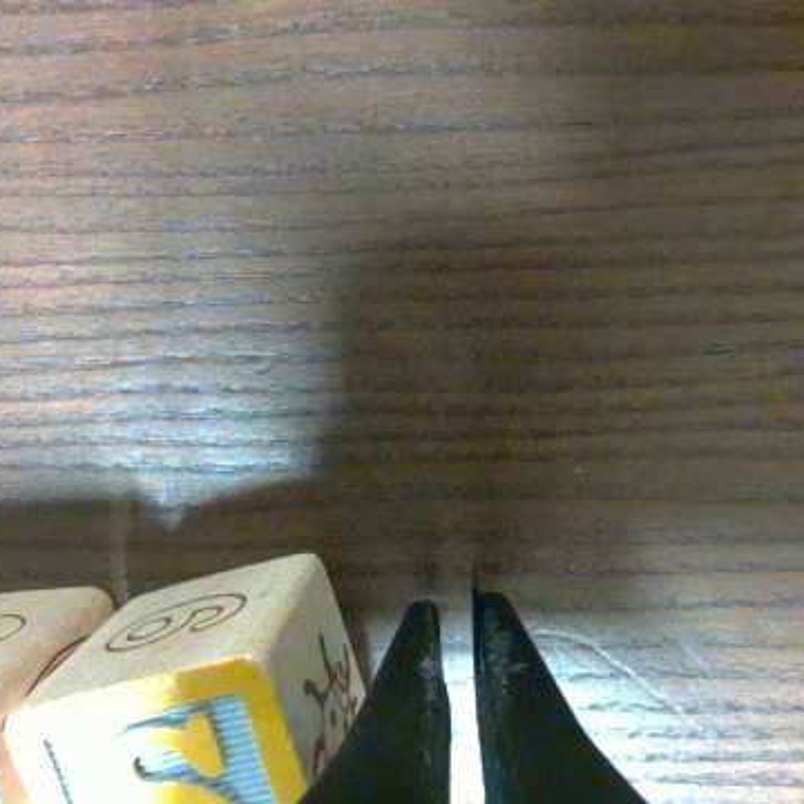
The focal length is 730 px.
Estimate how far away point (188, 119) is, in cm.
9.5
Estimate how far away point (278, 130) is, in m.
0.095
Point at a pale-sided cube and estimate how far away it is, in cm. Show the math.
Pixel: (193, 711)
Opposite edges: (12, 748), (355, 663)
Span in pixels = √((355 − 12)² + (748 − 663)²) = 353 px
Actual span ≈ 4.0 cm
Distance = focal length × actual span / span in pixels = 730 × 4.0 / 353 = 8.3 cm
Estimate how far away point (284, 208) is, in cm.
9.7
